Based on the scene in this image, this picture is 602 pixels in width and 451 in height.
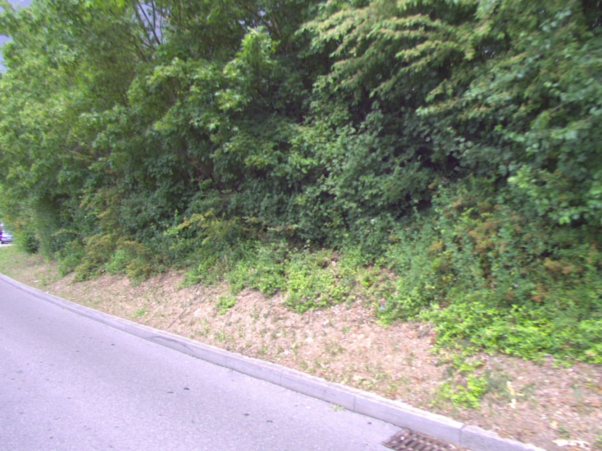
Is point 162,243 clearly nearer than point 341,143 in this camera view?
No

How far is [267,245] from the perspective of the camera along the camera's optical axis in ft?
23.5

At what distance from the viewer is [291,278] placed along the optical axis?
6.40m

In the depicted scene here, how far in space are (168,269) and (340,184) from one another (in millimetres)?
4984

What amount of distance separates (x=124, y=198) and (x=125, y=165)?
1860 mm

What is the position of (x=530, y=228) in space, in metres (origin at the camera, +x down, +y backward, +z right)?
(0.03, -3.75, 2.00)

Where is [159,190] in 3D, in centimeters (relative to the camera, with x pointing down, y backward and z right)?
(-78, -1067, -321)

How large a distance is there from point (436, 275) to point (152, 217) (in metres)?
6.84

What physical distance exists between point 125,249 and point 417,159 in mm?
7430

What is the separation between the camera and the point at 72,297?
1080cm

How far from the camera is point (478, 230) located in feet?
14.0

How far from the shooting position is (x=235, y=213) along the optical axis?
8.05 m

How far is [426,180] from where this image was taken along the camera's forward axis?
536 cm

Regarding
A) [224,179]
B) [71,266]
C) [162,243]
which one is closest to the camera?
[224,179]

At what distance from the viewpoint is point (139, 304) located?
837cm

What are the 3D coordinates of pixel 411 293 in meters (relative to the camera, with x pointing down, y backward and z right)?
(0.69, -4.59, 1.16)

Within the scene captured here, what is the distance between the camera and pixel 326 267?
20.8ft

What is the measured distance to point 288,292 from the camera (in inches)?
239

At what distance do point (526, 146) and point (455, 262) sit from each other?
1.32 meters

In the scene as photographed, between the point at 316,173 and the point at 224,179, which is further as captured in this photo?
the point at 224,179

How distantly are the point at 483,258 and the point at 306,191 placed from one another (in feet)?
10.4

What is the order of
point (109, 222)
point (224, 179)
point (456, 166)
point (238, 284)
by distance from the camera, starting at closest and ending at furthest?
point (456, 166)
point (238, 284)
point (224, 179)
point (109, 222)

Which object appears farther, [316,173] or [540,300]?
[316,173]
